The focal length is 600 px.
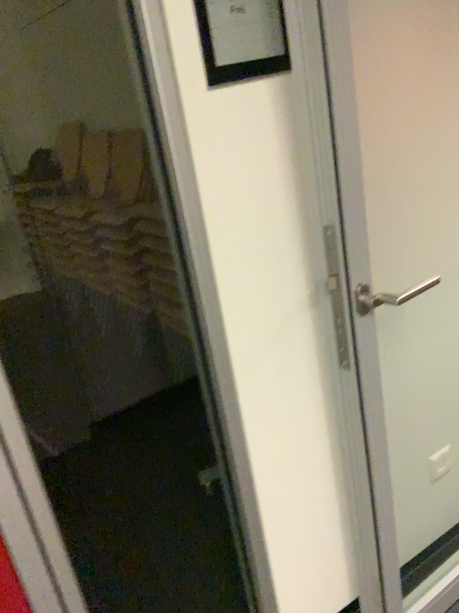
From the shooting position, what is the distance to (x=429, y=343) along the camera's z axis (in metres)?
1.68

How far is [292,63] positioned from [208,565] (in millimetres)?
1625

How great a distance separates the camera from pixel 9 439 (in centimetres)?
106

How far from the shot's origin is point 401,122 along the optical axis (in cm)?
143

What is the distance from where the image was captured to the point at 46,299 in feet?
8.80

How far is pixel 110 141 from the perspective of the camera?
8.83ft

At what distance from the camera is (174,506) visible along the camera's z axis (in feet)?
7.67

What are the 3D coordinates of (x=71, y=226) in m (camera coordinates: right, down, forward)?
(-0.71, -0.36, 2.68)

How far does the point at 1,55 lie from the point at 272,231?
166 cm

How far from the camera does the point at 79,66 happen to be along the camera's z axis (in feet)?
8.41

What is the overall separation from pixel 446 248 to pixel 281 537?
0.88m

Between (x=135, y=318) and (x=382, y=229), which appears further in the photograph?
(x=135, y=318)

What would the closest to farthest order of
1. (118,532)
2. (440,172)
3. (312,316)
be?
(312,316)
(440,172)
(118,532)

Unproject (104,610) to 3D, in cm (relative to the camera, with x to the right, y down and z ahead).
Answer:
(-40, 97, 191)

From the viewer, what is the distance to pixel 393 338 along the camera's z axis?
1587mm

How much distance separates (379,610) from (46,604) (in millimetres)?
903

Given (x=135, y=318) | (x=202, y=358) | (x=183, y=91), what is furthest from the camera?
(x=135, y=318)

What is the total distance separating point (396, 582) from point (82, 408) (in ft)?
6.21

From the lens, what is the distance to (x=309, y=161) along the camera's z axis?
120 cm

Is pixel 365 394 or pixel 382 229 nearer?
pixel 365 394

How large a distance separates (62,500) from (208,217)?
67.5 inches

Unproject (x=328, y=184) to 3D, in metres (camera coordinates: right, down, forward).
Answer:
(0.19, -0.23, 1.14)

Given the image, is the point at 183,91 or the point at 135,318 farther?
the point at 135,318
